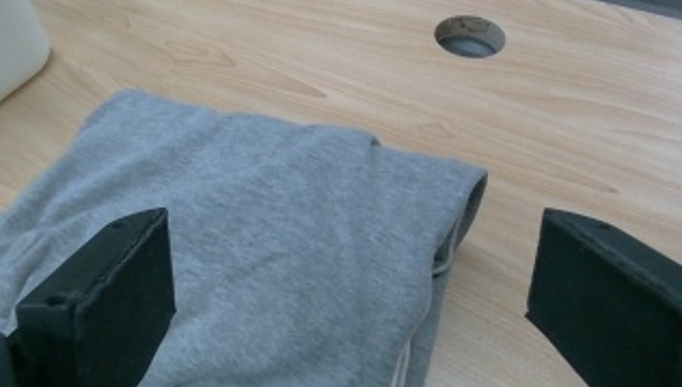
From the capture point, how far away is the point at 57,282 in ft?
0.217

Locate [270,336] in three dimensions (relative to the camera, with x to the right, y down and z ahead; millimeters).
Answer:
(-25, 50, 163)

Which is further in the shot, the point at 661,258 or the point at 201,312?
the point at 201,312

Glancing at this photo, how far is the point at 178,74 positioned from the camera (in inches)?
12.57

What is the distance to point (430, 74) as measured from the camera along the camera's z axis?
1.050ft

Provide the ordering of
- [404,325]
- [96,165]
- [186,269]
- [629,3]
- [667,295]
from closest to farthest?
[667,295] < [404,325] < [186,269] < [96,165] < [629,3]

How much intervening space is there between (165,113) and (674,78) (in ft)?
1.055

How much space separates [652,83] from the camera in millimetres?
316

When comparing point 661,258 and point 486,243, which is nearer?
point 661,258

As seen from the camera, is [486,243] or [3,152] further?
[3,152]

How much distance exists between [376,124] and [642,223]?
0.497 ft

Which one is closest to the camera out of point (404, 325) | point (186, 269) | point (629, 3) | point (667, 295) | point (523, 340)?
point (667, 295)

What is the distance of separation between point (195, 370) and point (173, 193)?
75 mm

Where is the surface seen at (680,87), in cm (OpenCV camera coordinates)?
(21.6, -6.7, 31.3)

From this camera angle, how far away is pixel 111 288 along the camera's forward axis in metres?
0.069

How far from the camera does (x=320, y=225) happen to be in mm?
184

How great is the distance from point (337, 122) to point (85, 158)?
146 mm

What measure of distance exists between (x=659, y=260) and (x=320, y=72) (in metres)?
0.269

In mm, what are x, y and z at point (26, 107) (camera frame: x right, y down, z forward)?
(-210, -58, 299)

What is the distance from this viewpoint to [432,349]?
0.210 meters

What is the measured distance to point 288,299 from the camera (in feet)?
0.553

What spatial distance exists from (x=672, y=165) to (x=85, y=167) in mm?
323

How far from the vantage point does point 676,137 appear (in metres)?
0.288
